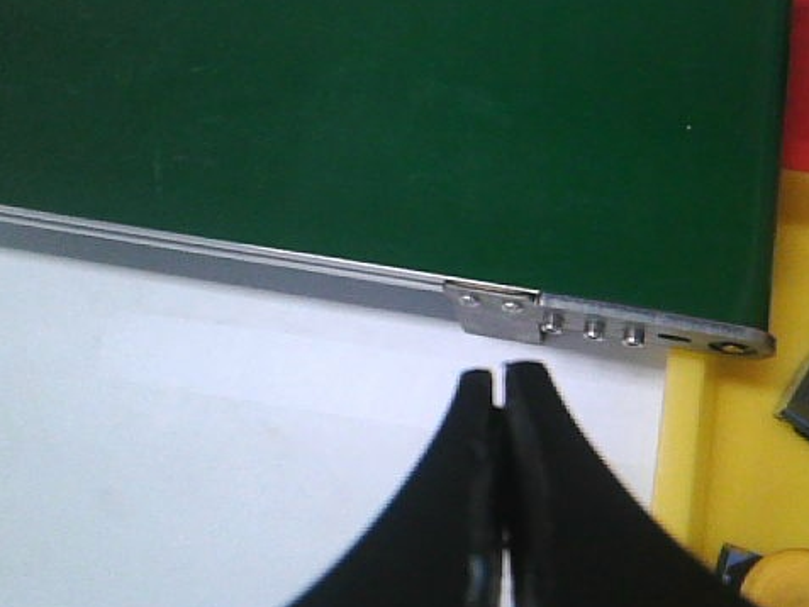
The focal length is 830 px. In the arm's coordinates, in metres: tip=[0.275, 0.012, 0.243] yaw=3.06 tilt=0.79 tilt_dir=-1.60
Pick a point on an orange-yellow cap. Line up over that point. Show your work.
Orange-yellow cap: at (801, 587)
Going straight down, the gripper lands at: (550, 536)
Error right in the picture: about 0.073 m
Error up in the picture: about -0.019 m
Picture right, in the arm's axes = (cos(yaw), sin(yaw)) = (cos(3.06), sin(3.06)) = (-0.997, 0.082)
Picture up, in the arm's axes = (-sin(yaw), cos(yaw)) = (-0.082, -0.997)
Move = error right * picture right + error up * picture up = 0.073 * (-0.997, 0.082) + (-0.019) * (-0.082, -0.997) = (-0.071, 0.025) m
New position = tip + move = (0.275, 0.012) + (-0.071, 0.025) = (0.204, 0.037) m
Distance to move = sqrt((-0.071)^2 + 0.025^2) = 0.075 m
Lined up before moving (within 0.02 m)? 0.075 >= 0.02, so no
